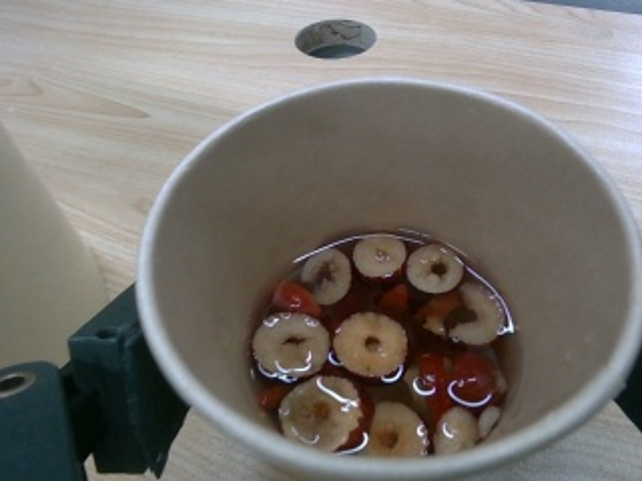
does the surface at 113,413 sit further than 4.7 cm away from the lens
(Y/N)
Y
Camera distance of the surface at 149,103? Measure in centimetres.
24.0
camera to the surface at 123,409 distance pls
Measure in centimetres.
6.5
